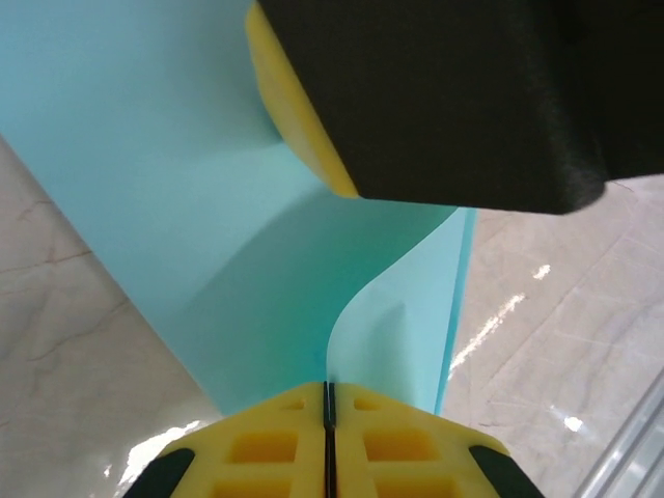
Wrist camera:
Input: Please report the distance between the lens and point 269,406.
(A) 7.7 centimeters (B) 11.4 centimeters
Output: (A) 7.7 centimeters
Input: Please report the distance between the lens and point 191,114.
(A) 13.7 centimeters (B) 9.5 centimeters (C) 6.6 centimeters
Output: (B) 9.5 centimeters
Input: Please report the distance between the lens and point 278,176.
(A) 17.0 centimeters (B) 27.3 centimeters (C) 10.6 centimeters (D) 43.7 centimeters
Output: (C) 10.6 centimeters
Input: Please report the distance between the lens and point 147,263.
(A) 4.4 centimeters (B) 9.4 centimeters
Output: (B) 9.4 centimeters
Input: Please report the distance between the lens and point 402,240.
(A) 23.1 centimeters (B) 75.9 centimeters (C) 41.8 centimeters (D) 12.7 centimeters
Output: (D) 12.7 centimeters
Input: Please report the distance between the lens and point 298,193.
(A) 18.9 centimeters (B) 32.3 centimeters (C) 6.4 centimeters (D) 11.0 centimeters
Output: (D) 11.0 centimeters
